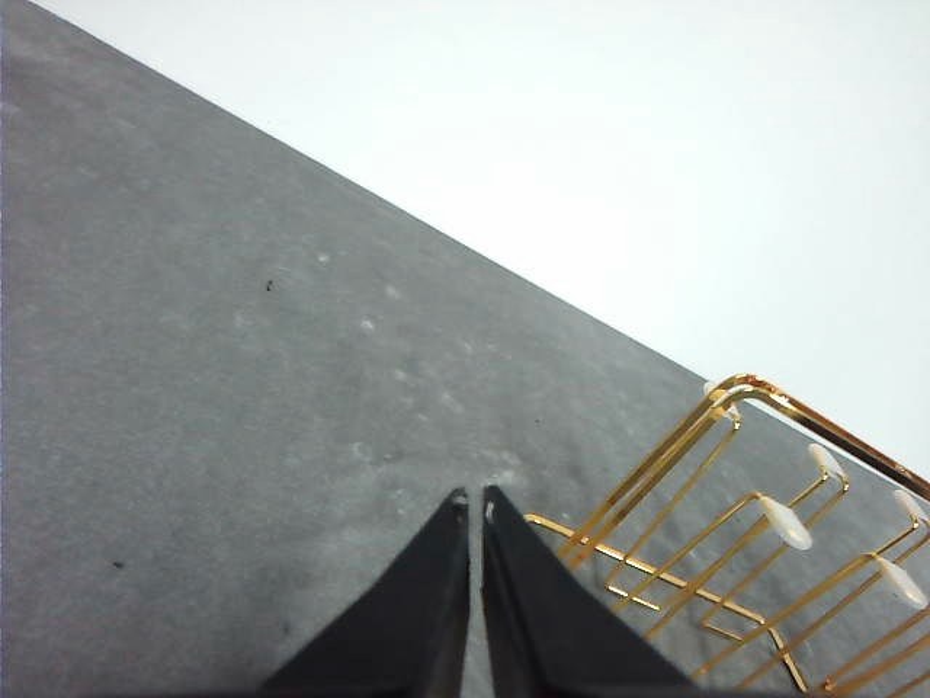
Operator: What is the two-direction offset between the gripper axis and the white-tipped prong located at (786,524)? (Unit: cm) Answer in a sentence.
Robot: The gripper should go 13 centimetres to the right and 10 centimetres down.
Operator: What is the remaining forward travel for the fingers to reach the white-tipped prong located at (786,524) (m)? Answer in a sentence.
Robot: The white-tipped prong located at (786,524) lies ahead of the gripper tips, along the gripper axis, by 0.14 metres.
